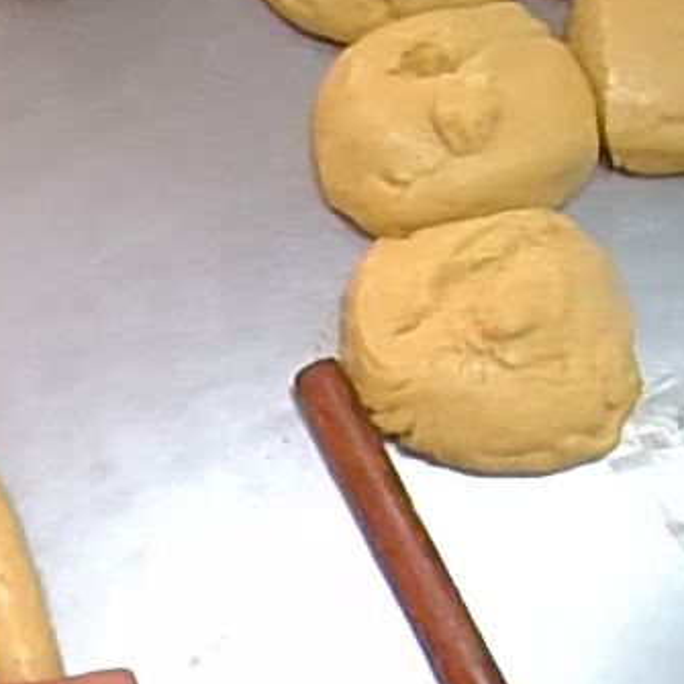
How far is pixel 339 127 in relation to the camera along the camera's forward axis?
61.4 centimetres

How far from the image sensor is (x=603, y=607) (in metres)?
0.59

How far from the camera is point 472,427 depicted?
0.57m

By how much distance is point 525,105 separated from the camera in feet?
2.02

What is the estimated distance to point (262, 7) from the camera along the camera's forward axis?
669 mm

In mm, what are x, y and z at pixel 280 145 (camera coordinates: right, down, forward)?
(-35, -109, 638)

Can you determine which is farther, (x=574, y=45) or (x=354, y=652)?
(x=574, y=45)

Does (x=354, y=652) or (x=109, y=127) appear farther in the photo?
(x=109, y=127)

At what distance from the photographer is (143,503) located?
57.6cm

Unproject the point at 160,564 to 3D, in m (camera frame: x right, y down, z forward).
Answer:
(-0.092, 0.112, 0.565)

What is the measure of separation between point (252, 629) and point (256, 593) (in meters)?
0.02

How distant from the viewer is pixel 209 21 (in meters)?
0.67

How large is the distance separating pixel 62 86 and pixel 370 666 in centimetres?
36.6

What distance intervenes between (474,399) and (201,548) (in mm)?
156

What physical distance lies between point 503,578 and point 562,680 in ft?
0.19

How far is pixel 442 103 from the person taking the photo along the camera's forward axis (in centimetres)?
60.3

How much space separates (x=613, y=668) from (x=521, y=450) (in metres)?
0.12

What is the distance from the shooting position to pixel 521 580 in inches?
23.54

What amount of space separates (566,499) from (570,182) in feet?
0.56

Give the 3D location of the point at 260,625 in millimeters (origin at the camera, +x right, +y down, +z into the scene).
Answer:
(-41, 140, 557)
